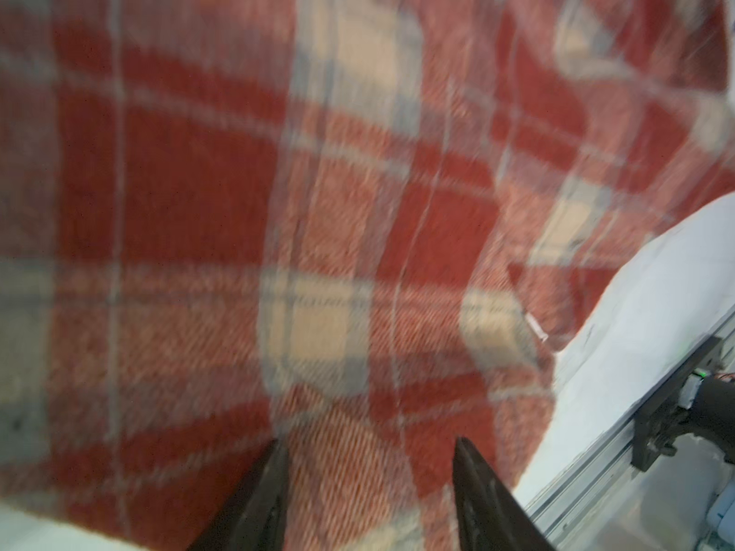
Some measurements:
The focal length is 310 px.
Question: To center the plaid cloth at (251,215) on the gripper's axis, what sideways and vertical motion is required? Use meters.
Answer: 0.031 m left; 0.062 m up.

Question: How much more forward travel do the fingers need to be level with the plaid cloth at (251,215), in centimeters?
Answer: About 2.6 cm.

